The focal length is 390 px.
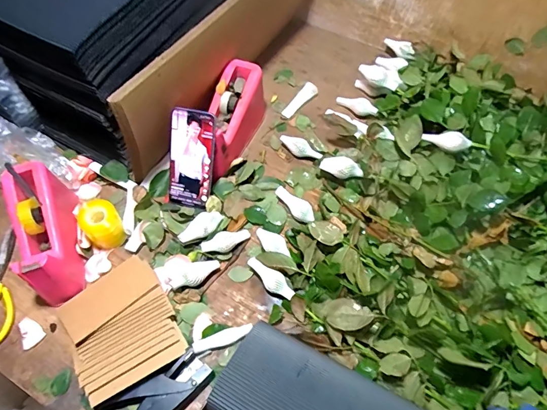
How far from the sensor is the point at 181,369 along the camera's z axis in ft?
1.698

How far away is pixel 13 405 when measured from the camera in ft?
3.602

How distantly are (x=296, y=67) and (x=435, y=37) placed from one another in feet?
0.937

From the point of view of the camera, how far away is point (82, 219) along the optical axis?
59.3 cm

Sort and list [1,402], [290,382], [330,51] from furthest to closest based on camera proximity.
[1,402] > [330,51] > [290,382]

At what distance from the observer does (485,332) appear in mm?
545

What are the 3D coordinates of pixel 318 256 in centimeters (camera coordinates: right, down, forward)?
(6.9, 8.1, 61.5)

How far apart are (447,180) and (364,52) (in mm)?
387

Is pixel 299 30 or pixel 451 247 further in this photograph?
pixel 299 30

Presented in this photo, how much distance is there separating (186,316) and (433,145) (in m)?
0.504

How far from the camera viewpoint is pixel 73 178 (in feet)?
2.181

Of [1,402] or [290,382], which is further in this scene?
[1,402]

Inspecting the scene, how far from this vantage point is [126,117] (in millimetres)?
549

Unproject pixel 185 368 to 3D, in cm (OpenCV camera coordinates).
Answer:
(-12.2, 22.7, 52.0)

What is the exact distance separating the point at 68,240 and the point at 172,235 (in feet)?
0.530

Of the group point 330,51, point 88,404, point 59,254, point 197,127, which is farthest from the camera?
point 330,51

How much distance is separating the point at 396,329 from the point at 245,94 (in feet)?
1.506

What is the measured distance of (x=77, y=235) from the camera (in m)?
0.610

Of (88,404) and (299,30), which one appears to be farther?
(299,30)

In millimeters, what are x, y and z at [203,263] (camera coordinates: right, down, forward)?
(-111, 92, 599)

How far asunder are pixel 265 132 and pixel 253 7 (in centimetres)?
21.8

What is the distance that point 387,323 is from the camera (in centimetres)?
55.2

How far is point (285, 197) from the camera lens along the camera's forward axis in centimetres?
67.0
